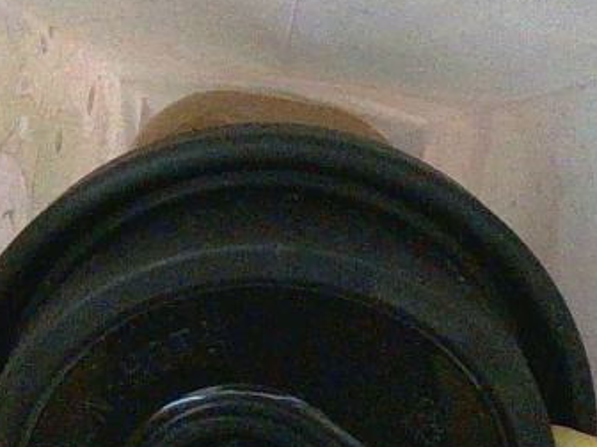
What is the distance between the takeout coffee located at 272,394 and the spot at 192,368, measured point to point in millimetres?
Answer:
approx. 9 millimetres
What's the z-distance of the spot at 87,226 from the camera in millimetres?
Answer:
approx. 84 millimetres
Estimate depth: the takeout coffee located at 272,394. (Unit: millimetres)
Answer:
approx. 76 millimetres
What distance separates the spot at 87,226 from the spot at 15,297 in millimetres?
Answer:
approx. 13 millimetres
